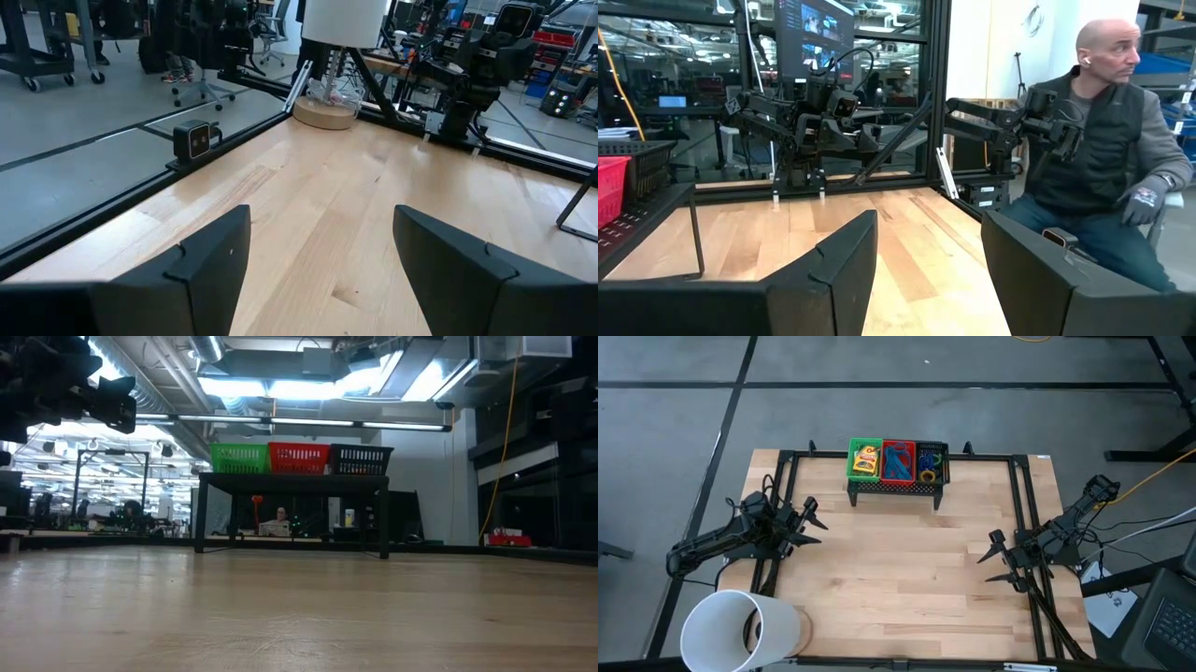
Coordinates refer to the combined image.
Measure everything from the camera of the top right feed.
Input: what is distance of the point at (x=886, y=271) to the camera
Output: 15.7 in
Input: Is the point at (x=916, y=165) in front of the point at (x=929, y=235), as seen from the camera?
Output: Nope
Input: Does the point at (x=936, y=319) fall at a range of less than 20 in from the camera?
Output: Yep
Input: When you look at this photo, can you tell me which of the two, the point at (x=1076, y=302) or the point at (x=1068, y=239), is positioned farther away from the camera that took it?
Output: The point at (x=1068, y=239)
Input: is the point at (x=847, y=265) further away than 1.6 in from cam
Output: Yep
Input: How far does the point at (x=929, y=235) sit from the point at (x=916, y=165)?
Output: 13.0 in
